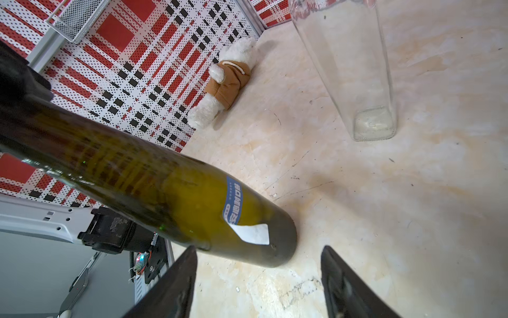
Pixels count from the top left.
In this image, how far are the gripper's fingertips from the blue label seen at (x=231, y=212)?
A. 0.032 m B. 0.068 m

B

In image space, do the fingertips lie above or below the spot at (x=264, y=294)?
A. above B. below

A

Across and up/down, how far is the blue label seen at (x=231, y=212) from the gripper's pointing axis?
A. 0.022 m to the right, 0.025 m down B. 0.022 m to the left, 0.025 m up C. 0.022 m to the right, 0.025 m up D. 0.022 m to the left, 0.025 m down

D

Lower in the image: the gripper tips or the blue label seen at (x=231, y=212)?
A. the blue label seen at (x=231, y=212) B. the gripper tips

B

